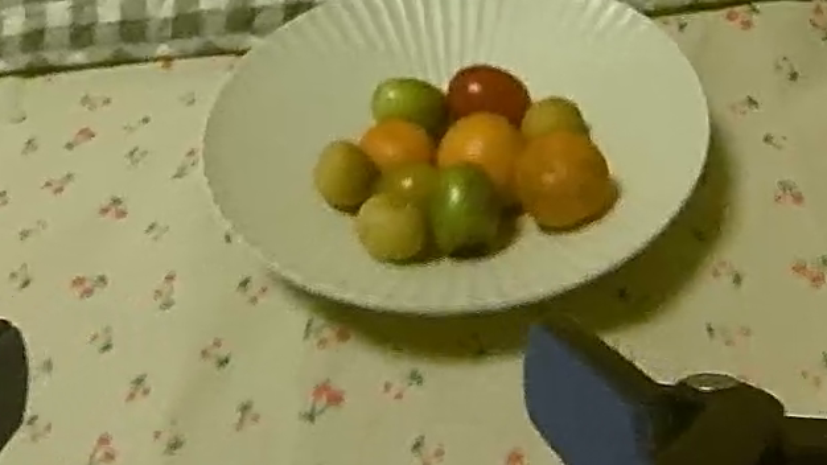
<question>Say someone nudges the orange fruit at (566, 182) straight toward the middle of the picture. Would it slide left or right?
[1] right
[2] left</question>
<answer>[2]</answer>
<question>If a pan meant to centre the orange fruit at (566, 182) went the right way but far too far, which edge of the view would the orange fruit at (566, 182) drift toward, left or right?
[1] right
[2] left</question>
<answer>[2]</answer>
<question>Scanning the photo from top to bottom, which of the orange fruit at (566, 182) or the red fruit at (477, 86) would you reach first?
[1] the red fruit
[2] the orange fruit</question>
<answer>[1]</answer>
